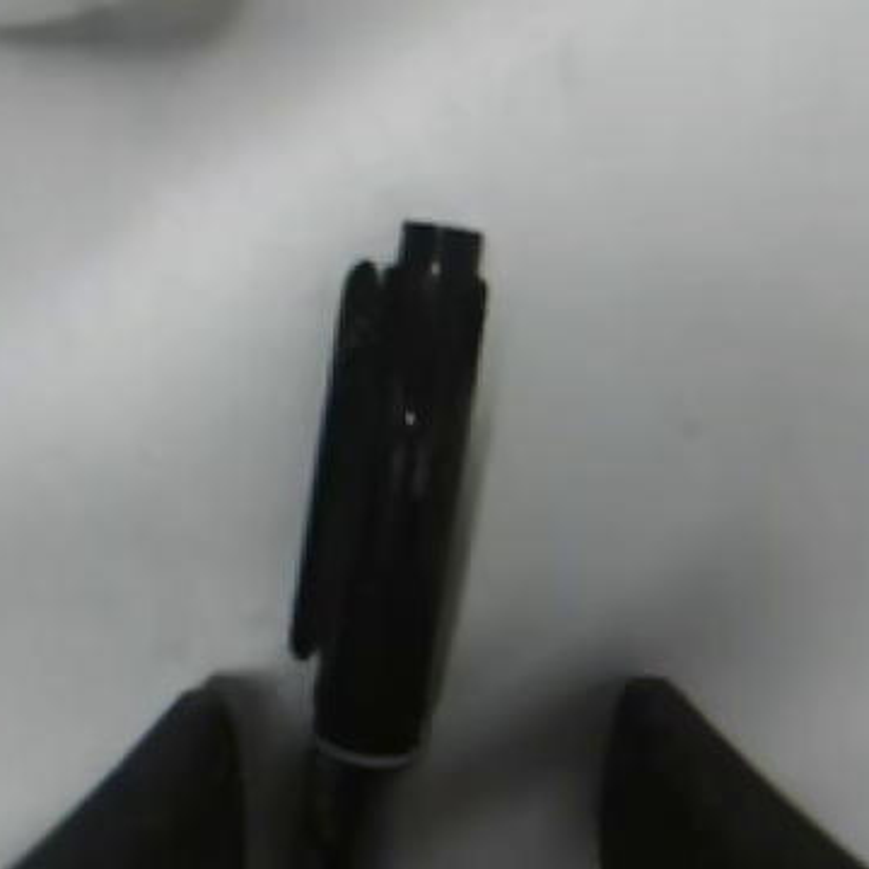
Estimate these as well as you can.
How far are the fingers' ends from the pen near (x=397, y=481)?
37 mm from the fingertips.
